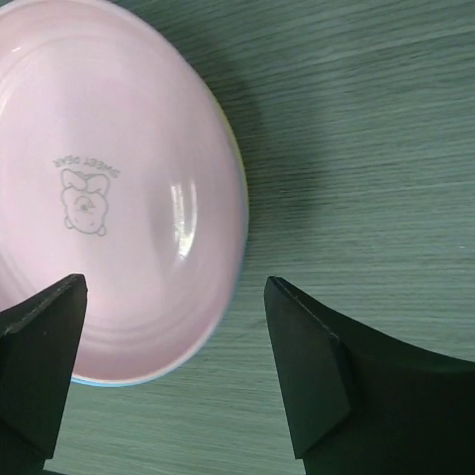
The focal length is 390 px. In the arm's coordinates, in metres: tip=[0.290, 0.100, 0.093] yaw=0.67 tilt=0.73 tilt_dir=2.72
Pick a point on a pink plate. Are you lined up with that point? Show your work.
Pink plate: at (85, 155)
Spot straight below the gripper: (205, 257)
Gap right in the picture ≈ -0.071 m
Gap up in the picture ≈ 0.045 m
Picture right, in the arm's axes = (cos(yaw), sin(yaw)) = (cos(0.67), sin(0.67)) = (0.784, 0.621)
Picture up, in the arm's axes = (-sin(yaw), cos(yaw)) = (-0.621, 0.784)
Move = gap right * picture right + gap up * picture up = -0.071 * (0.784, 0.621) + 0.045 * (-0.621, 0.784) = (-0.084, -0.009) m
Goal = tip + move = (0.290, 0.100) + (-0.084, -0.009) = (0.206, 0.091) m
Distance to move = sqrt((-0.084)^2 + (-0.009)^2) = 0.084 m
Lined up (within 0.02 m)? 0.084 >= 0.02, so no
